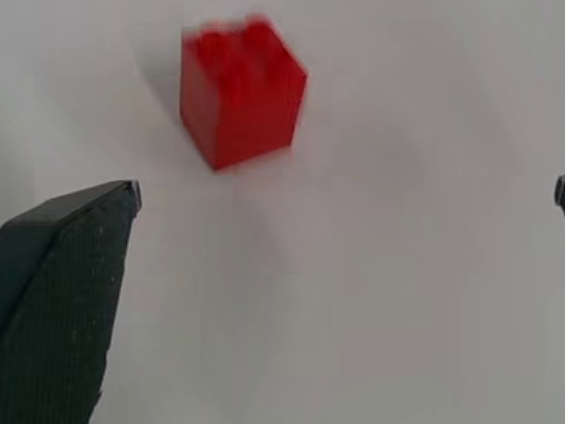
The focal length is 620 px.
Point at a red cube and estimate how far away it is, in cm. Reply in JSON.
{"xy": [239, 90], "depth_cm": 17.3}
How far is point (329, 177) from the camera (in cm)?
20.0
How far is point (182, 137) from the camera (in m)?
0.198
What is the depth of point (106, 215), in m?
0.089
